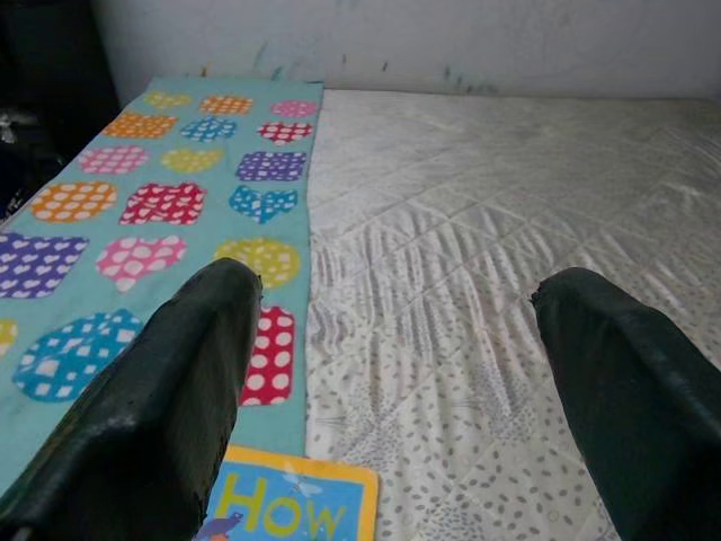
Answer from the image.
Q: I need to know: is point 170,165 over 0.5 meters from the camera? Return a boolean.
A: True
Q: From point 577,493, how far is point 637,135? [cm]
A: About 106 centimeters.
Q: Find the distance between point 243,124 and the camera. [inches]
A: About 43 inches.
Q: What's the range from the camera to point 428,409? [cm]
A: About 50 centimeters.
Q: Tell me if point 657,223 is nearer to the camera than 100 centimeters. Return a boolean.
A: True
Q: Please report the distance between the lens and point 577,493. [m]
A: About 0.43 meters.
